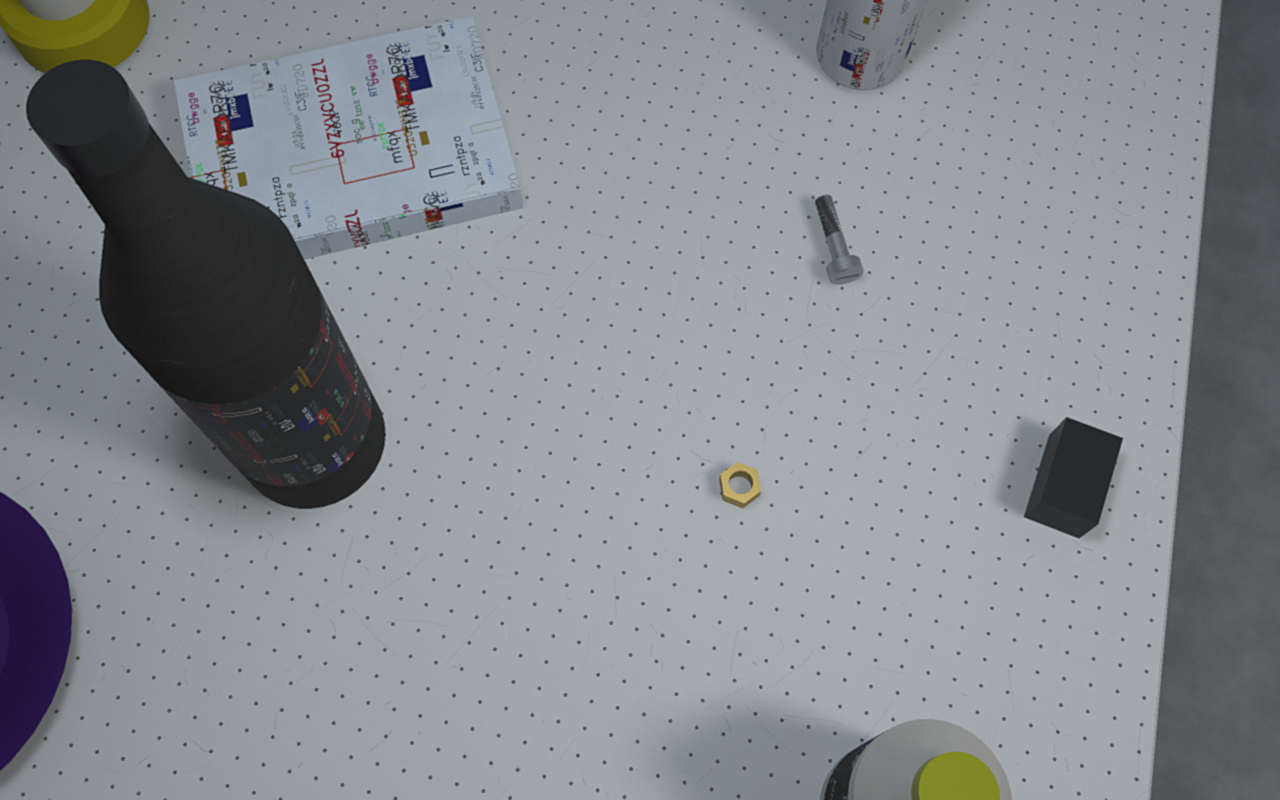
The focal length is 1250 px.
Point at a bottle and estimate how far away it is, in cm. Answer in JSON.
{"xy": [213, 299], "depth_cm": 44.5}
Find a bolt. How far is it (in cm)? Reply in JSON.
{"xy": [837, 245], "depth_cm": 67.9}
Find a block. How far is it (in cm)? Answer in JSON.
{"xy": [1073, 478], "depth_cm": 61.9}
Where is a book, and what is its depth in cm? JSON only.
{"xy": [357, 137], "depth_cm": 69.0}
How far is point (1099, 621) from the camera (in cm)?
62.2
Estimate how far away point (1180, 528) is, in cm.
149.8
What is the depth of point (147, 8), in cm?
73.7
